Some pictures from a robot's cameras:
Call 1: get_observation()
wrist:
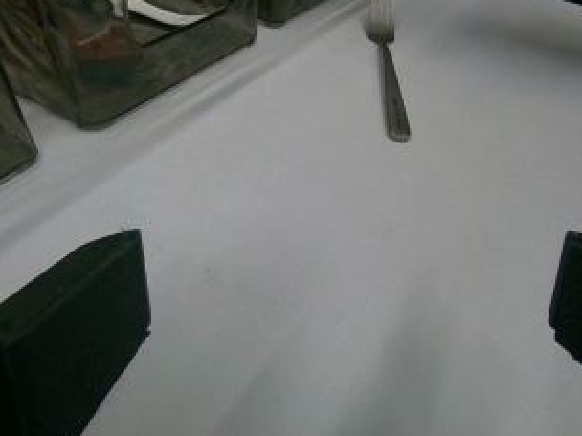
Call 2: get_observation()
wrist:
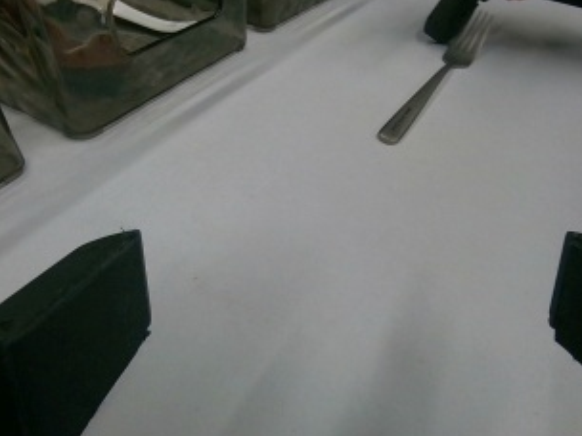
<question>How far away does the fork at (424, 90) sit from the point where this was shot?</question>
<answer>27.9 cm</answer>
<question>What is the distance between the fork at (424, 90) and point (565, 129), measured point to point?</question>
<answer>9.6 cm</answer>
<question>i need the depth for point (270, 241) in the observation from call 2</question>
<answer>17.8 cm</answer>
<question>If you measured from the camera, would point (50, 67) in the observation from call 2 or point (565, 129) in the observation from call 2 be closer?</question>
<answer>Point (50, 67) in the observation from call 2</answer>
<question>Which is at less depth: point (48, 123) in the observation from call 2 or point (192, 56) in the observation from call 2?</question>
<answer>Point (48, 123) in the observation from call 2</answer>
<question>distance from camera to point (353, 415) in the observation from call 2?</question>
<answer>13.1 cm</answer>
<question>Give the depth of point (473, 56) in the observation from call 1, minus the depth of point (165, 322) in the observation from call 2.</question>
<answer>17.4 cm</answer>
